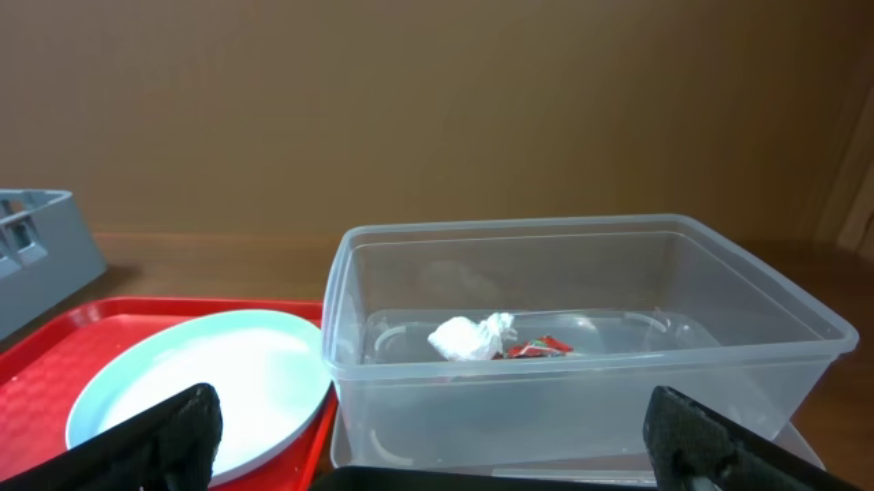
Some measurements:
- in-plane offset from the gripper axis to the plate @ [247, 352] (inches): 6.4 to the left, 6.9 down
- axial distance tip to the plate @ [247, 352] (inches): 9.4
